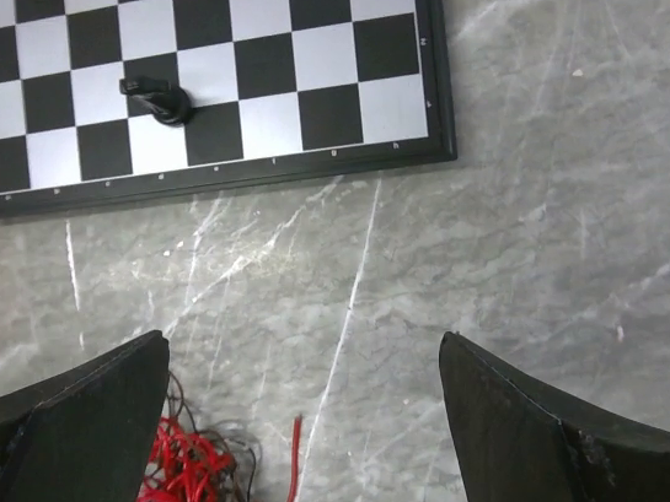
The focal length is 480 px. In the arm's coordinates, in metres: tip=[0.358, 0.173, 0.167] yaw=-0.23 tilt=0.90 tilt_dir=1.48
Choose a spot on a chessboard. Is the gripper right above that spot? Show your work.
Chessboard: pixel (309, 84)
Where the gripper would land: (357, 316)
Gap right in the image ≈ -0.024 m
Gap up in the image ≈ 0.135 m
Image right, in the arm's axes = (cos(yaw), sin(yaw)) = (cos(-0.23), sin(-0.23)) = (0.974, -0.228)
Image up, in the arm's axes = (-sin(yaw), cos(yaw)) = (0.228, 0.974)
Move = gap right · image right + gap up · image up = -0.024 · (0.974, -0.228) + 0.135 · (0.228, 0.974) = (0.007, 0.137) m
New position = tip + move = (0.358, 0.173) + (0.007, 0.137) = (0.365, 0.310) m
Distance to move = √(0.007² + 0.137²) = 0.137 m
Lined up (within 0.02 m)? 0.137 ≥ 0.02, so no
